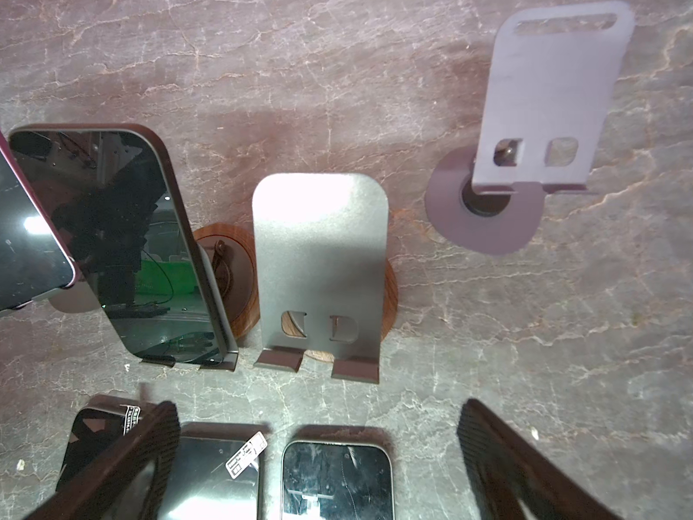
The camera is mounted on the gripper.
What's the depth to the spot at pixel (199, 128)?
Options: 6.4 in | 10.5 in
10.5 in
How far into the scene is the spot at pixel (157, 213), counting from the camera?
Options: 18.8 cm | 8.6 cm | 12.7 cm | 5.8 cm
12.7 cm
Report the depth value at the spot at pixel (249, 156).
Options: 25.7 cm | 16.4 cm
25.7 cm
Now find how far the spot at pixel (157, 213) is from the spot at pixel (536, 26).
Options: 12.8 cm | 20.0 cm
20.0 cm
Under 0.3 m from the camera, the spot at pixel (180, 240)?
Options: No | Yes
Yes
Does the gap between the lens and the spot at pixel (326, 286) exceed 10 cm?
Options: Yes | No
Yes
